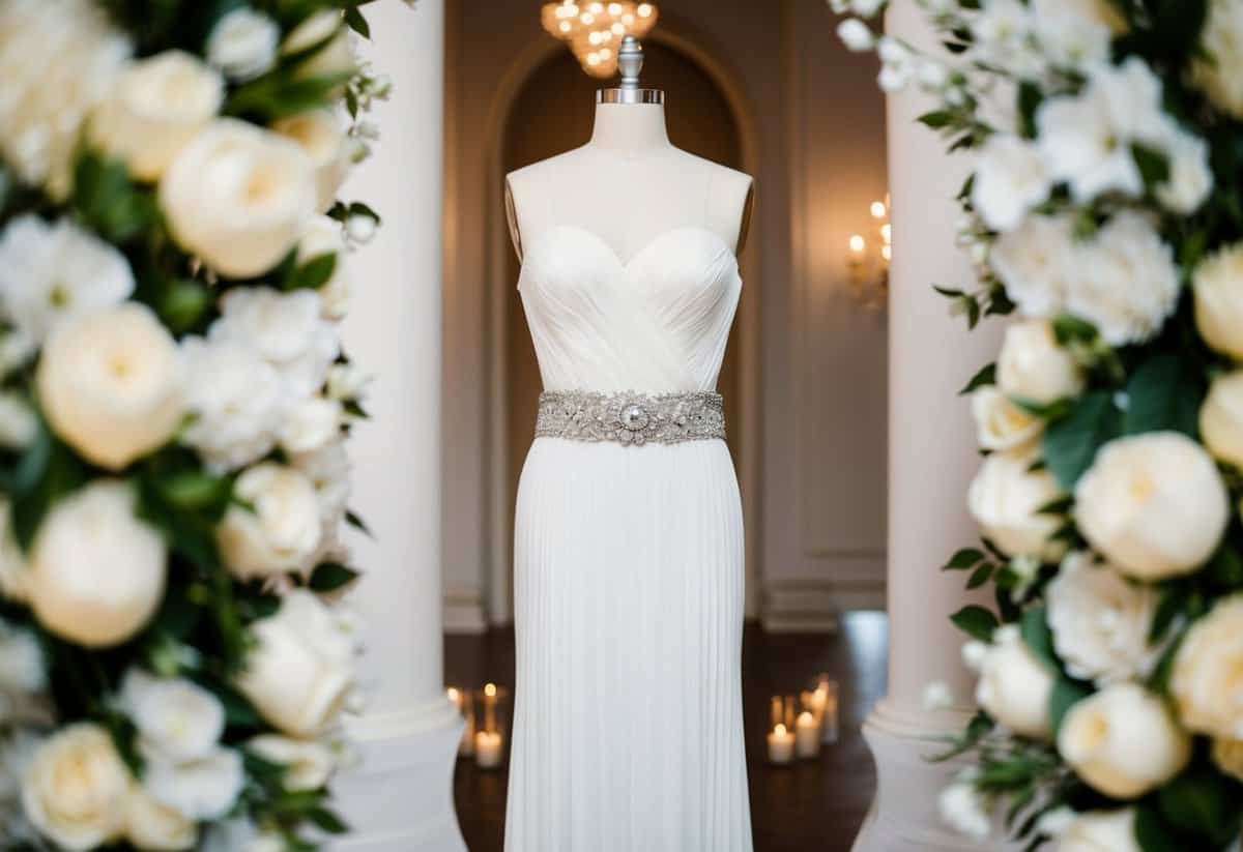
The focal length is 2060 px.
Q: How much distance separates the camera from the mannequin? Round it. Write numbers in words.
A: Nine feet.
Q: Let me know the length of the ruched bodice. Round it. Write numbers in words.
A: One foot.
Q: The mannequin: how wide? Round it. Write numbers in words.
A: One foot.
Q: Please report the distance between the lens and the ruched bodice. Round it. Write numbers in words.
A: Nine feet.
